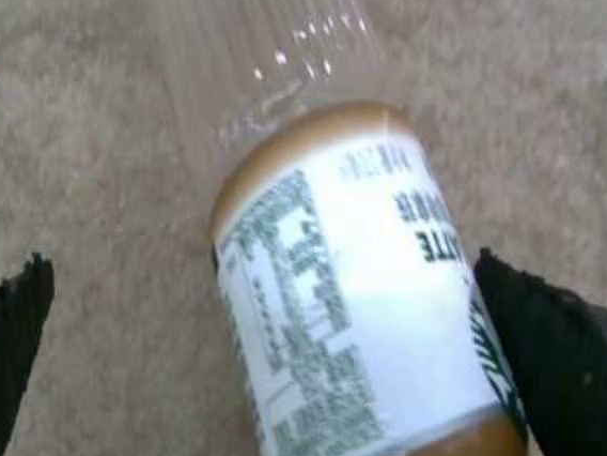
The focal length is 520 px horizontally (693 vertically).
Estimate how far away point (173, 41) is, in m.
0.177
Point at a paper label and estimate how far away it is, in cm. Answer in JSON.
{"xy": [373, 356], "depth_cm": 9.8}
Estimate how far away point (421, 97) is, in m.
0.168
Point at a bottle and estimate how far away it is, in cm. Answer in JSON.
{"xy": [391, 424], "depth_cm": 9.4}
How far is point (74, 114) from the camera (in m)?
0.169
